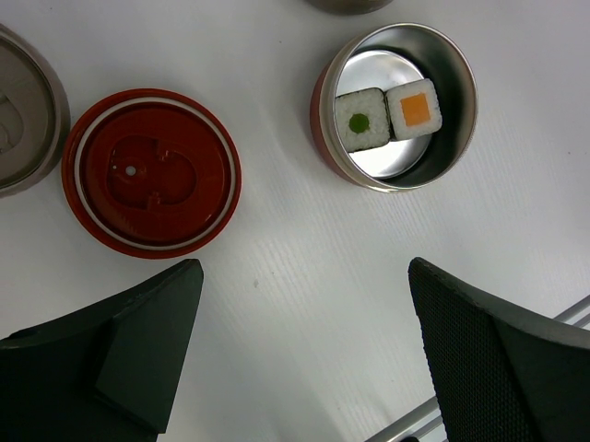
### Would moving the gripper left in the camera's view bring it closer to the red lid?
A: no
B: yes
B

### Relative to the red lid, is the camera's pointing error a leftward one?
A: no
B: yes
A

